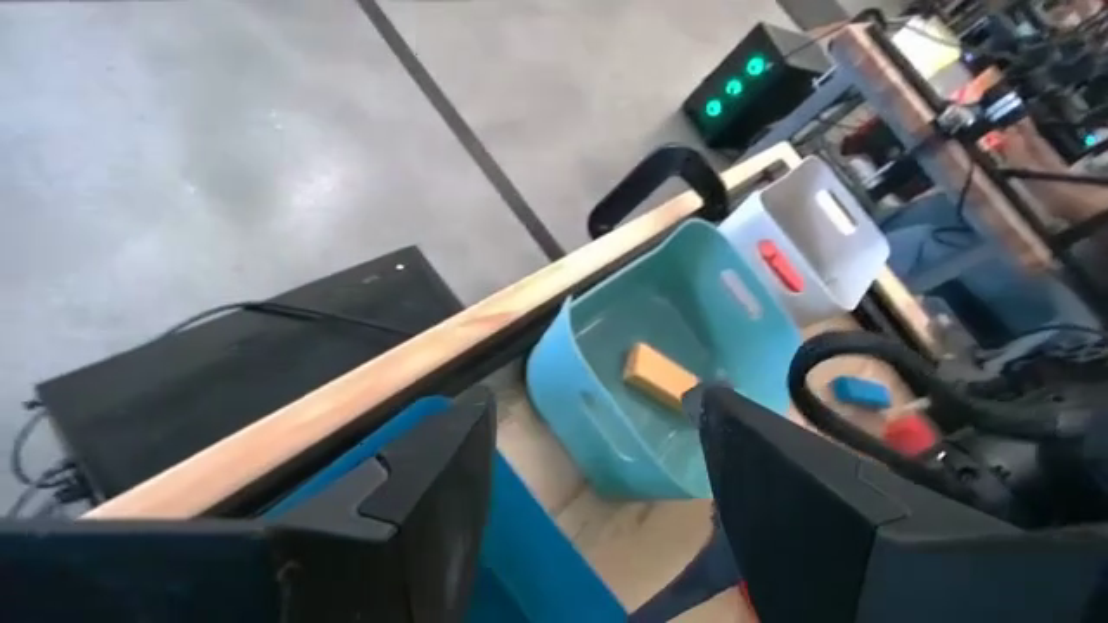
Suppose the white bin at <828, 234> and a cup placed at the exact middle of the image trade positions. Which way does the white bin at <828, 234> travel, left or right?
left

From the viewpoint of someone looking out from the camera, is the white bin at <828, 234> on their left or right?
right

